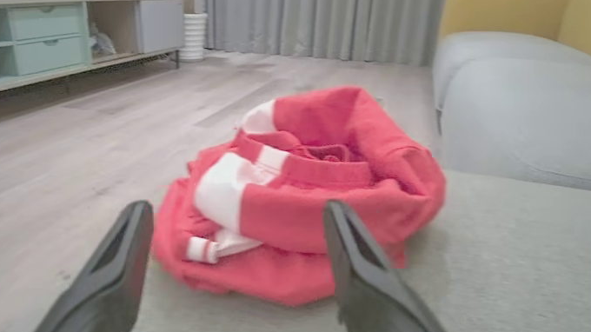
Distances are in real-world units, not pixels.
* **pixel [503, 20] → pixel [209, 48] length:** 249 centimetres.
* **camera-to-pixel [249, 36] distance:** 395 centimetres.
* **pixel [148, 163] → pixel [165, 245] length:** 124 centimetres.
* **pixel [249, 36] ↔ pixel [36, 189] distance:** 306 centimetres.
* **pixel [209, 48] depth:** 407 centimetres.
* **further back: pixel [148, 163] or pixel [528, 129]:** Pixel [148, 163].
* **depth of pixel [36, 189]:** 118 centimetres.
* **closest to lens, pixel [165, 245] or pixel [503, 20]:** Pixel [165, 245].
